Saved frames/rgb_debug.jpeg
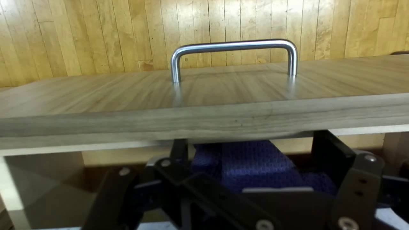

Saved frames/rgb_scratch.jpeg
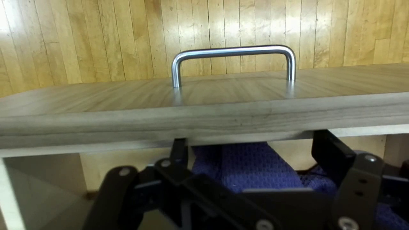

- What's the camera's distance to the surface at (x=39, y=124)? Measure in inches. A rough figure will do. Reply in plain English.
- About 6 in from the camera.
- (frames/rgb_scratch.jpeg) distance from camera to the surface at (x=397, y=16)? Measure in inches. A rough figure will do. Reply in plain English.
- Estimated at 35 in.
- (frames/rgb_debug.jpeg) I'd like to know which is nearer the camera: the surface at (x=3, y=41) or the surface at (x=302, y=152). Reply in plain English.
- The surface at (x=302, y=152), I think.
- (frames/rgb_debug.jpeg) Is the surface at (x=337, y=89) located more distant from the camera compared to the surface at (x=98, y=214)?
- Yes.
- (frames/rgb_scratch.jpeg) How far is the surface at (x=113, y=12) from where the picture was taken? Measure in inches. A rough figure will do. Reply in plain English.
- About 35 in.
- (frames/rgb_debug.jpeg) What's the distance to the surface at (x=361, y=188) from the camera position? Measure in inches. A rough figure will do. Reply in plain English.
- 4 in from the camera.
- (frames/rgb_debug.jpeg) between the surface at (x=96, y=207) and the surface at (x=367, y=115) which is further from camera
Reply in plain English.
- The surface at (x=367, y=115) lies farther out.
